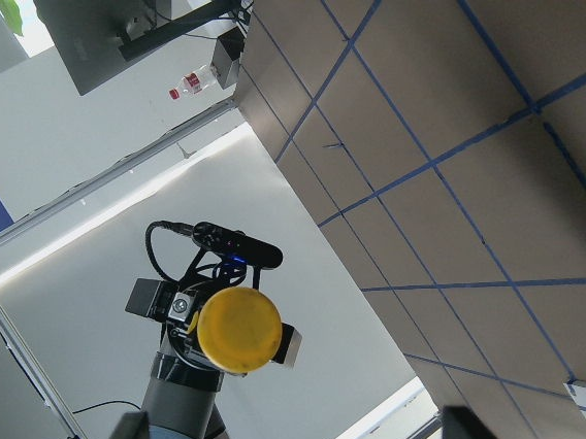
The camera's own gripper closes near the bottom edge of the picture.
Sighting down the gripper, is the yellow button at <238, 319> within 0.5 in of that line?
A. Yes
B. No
B
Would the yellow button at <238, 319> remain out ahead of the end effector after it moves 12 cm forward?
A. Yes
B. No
B
